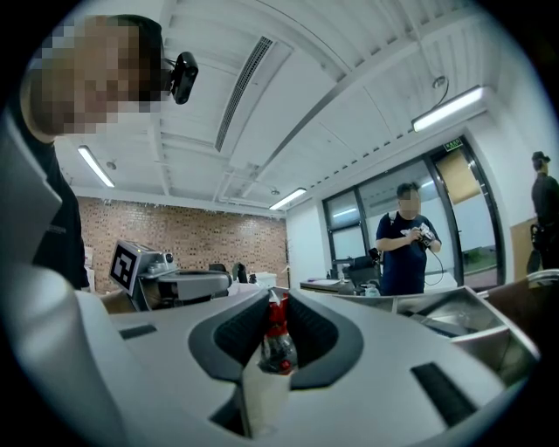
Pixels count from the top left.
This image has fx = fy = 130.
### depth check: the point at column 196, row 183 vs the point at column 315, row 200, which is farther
That's the point at column 315, row 200.

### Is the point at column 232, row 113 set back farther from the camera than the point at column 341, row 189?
no

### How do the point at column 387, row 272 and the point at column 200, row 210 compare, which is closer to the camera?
It looks like the point at column 387, row 272 is nearer.

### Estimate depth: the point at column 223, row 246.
Somewhere near 3.46 meters.

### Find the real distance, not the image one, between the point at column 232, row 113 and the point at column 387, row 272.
Roughly 2.17 meters in a straight line.

